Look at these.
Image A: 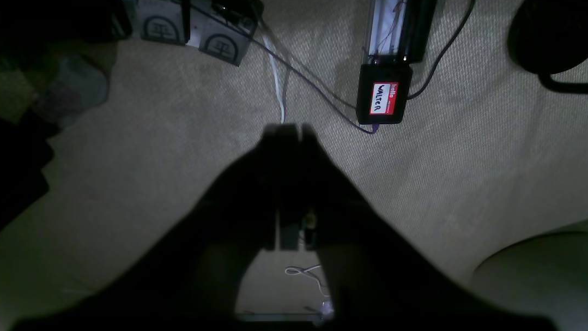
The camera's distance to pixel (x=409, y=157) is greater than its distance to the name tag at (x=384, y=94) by 17.0 centimeters.
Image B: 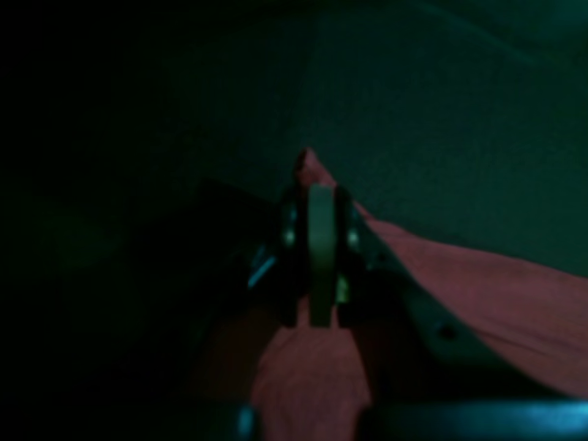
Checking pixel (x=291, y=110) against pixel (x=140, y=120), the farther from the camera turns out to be pixel (x=291, y=110).
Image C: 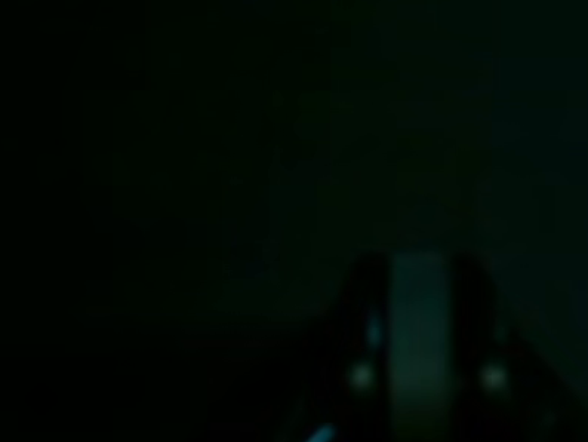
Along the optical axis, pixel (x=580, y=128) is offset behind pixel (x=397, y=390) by 11.9 centimeters.
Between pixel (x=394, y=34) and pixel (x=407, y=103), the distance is 1.7 centimeters.
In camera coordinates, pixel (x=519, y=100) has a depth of 21.1 centimeters.
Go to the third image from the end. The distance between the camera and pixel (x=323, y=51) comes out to 64.4 centimeters.
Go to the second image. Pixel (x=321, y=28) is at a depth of 18.4 centimeters.
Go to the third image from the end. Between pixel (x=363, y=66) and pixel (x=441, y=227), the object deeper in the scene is pixel (x=441, y=227).
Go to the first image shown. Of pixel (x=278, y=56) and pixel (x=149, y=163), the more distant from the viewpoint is pixel (x=149, y=163).
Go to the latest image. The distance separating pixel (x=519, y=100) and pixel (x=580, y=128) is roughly 1.8 centimeters.
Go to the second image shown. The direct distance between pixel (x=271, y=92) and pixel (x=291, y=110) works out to 1.3 centimeters.
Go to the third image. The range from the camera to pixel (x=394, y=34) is 21.1 centimeters.
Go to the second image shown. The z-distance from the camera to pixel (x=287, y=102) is 17.6 centimeters.
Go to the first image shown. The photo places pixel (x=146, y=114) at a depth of 72.8 centimeters.
